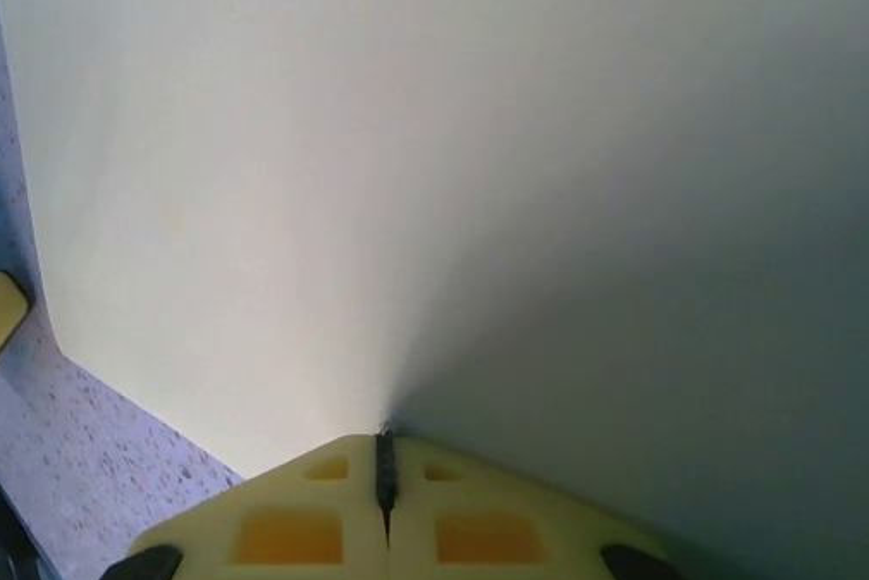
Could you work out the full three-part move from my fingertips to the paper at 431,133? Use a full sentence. To bring the fingertips to the paper at 431,133, the gripper must move 0.4 cm to the right, 4.8 cm up and 0.3 cm forward.
